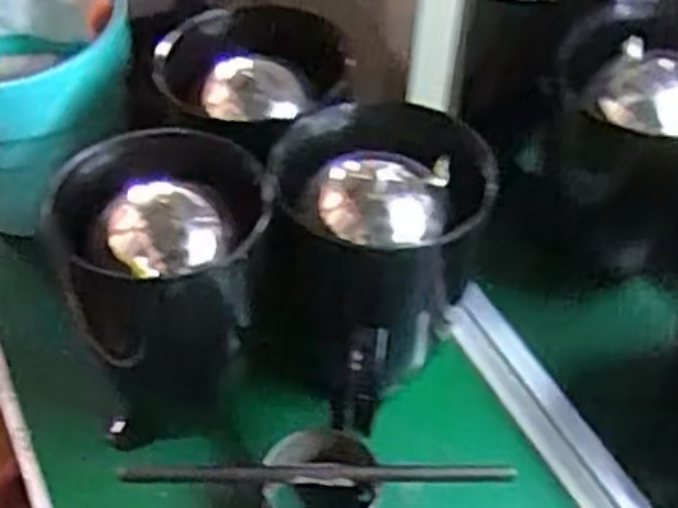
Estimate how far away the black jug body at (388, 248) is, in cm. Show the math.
Edges: (367, 104), (367, 435)
Physical size ≈ 22.0 cm
Size in pixels = 435 - 104 = 331 px
Focal length ≈ 900 px
Depth = focal length * physical size / size in pixels = 900 * 22.0 / 331 = 59.8 cm
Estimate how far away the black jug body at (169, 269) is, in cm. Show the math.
Edges: (154, 127), (154, 441)
Physical size ≈ 20.8 cm
Size in pixels = 441 - 127 = 314 px
Depth = focal length * physical size / size in pixels = 900 * 20.8 / 314 = 59.6 cm
